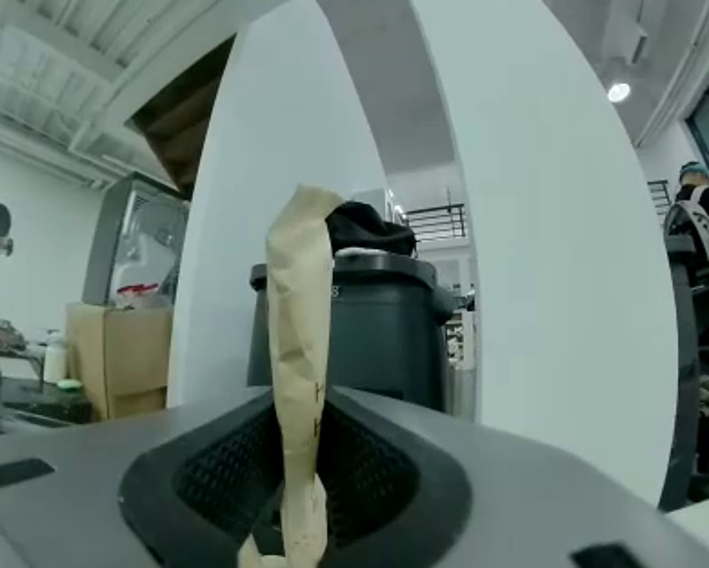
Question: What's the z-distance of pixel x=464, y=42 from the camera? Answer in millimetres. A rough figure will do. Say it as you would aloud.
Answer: Three hundred seven millimetres.

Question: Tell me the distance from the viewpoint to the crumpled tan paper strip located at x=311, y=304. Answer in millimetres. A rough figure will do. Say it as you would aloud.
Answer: Eighty-five millimetres.

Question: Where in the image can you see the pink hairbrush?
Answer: Not in the image.

